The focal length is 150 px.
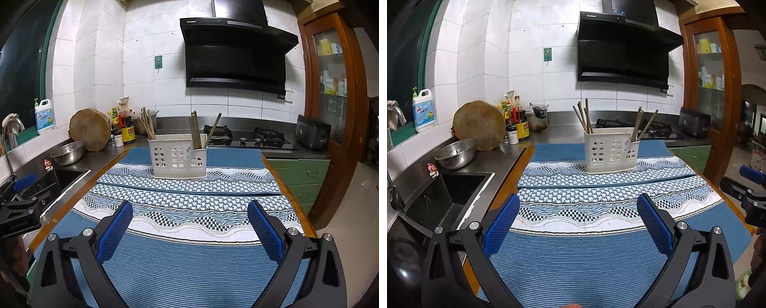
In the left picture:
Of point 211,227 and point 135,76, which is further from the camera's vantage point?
point 135,76

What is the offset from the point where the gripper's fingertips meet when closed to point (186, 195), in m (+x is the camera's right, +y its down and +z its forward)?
(-0.006, 0.066, 0.303)

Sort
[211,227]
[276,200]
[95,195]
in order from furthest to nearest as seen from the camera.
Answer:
[95,195] → [276,200] → [211,227]

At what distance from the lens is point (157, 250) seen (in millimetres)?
260

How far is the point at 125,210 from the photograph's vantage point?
9.8cm

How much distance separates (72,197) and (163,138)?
42.4 centimetres

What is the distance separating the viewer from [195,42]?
0.893 meters

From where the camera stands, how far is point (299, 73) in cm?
93.5

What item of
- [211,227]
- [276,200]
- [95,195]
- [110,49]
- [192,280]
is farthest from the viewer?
[110,49]

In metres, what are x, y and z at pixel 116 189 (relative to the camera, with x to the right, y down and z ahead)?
(-0.251, 0.096, 0.456)

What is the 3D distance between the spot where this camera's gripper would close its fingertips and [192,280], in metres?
0.191

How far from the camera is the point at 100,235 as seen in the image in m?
0.065

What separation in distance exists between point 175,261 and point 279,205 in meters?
0.322

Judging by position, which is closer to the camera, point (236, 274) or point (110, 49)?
point (236, 274)

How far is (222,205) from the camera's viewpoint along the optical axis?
384 mm

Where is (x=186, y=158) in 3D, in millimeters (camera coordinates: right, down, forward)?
(-8, -7, 479)

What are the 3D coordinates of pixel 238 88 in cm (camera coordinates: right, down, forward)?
(42.4, -61.2, 107.1)

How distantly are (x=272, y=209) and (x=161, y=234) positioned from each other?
300 mm

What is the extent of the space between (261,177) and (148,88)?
47.07 inches

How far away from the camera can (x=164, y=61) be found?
107.0 centimetres

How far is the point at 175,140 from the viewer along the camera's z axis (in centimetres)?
44.9

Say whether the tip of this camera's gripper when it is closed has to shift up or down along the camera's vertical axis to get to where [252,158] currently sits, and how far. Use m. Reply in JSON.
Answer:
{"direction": "up", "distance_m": 0.048}

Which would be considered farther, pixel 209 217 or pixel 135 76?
pixel 135 76

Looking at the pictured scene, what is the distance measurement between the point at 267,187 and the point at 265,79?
1033 millimetres

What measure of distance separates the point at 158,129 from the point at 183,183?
0.954m

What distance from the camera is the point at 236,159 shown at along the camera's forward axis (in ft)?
2.019

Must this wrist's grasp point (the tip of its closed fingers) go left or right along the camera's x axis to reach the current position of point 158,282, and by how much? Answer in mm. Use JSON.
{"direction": "left", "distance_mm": 55}
